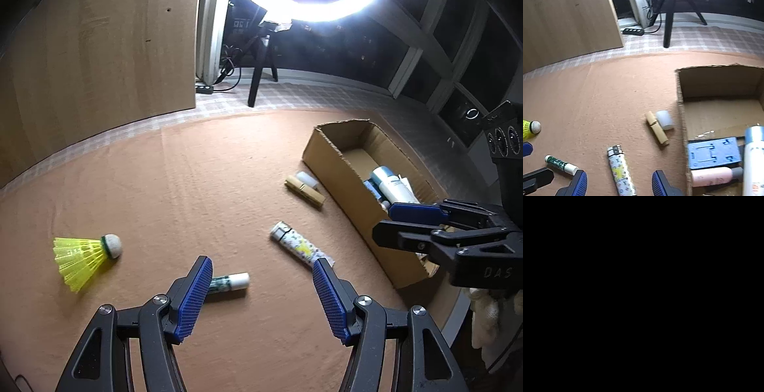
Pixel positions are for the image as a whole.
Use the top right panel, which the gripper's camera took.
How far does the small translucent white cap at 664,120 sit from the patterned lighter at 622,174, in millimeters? about 98 mm
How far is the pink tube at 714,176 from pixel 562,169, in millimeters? about 220 mm
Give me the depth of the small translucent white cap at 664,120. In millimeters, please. about 235 mm
